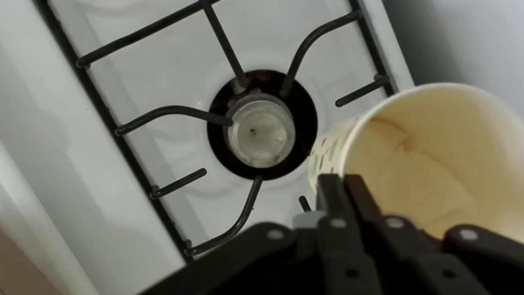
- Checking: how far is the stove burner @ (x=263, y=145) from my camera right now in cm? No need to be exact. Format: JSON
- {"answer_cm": 40}
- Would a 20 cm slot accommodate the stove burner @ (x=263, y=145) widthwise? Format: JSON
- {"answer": true}
